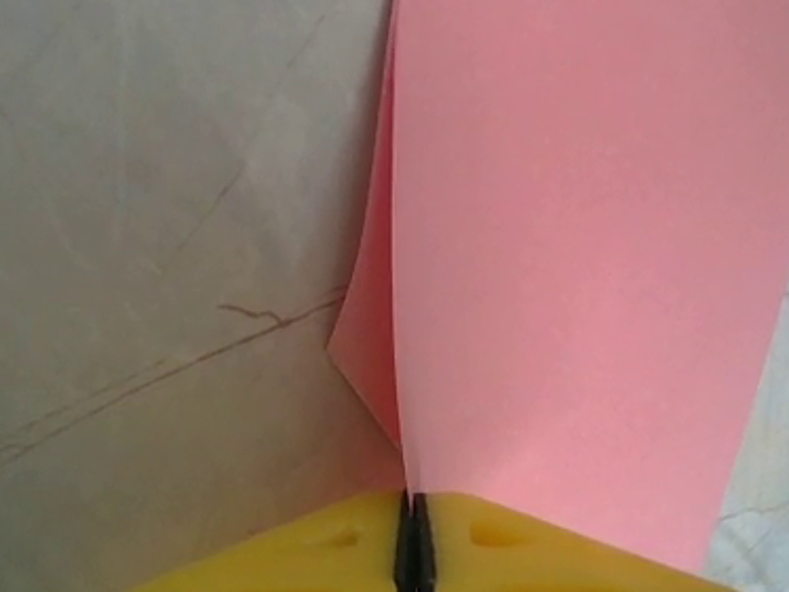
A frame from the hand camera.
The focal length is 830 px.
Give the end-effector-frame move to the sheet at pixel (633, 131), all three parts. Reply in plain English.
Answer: Roughly 2.8 cm to the right, 3.6 cm up and 3.3 cm forward.
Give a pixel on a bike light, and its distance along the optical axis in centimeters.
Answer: I can't answer that: there isn't a bike light in the photo.
